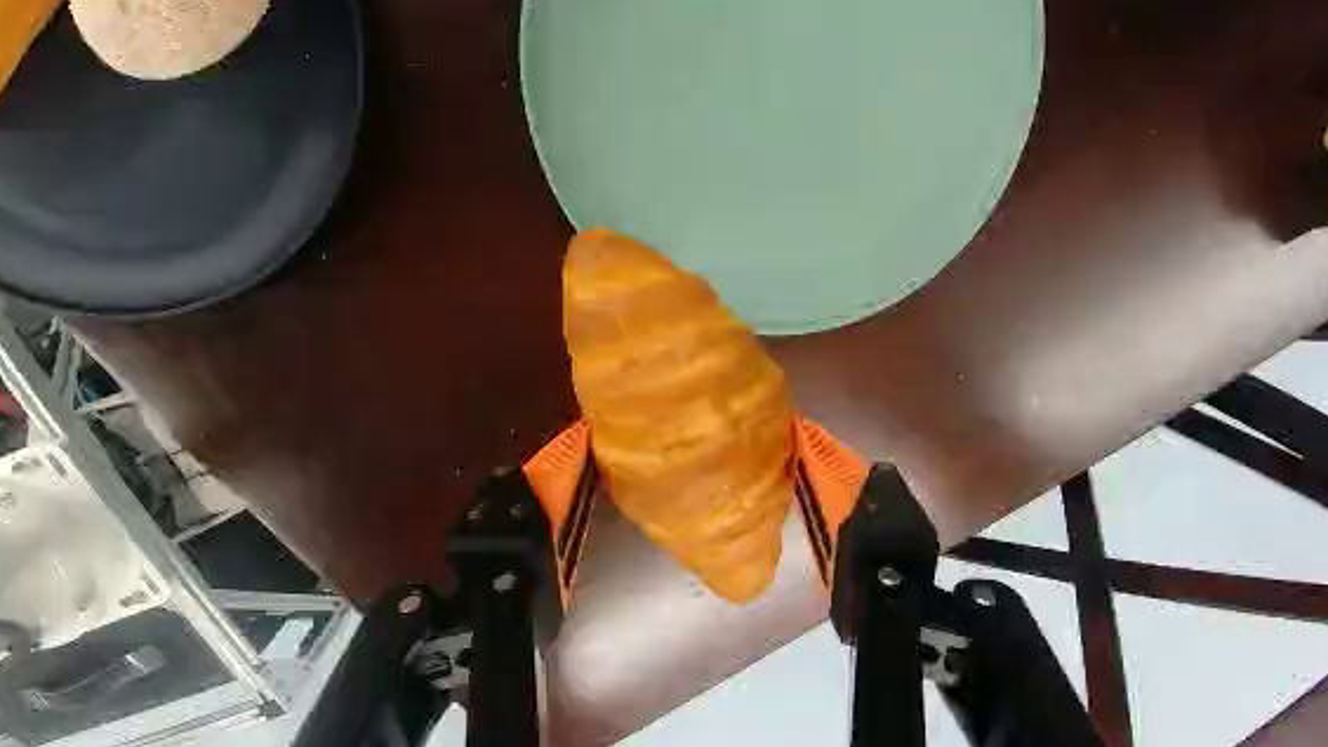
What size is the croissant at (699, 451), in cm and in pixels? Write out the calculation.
Real size ≈ 12.2 cm
Edges: (640, 243), (742, 601)
Apparent size = √((742 − 640)² + (601 − 243)²) = 372 px
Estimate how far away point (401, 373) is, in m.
0.313
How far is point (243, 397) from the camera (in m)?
0.306
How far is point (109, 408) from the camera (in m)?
0.625
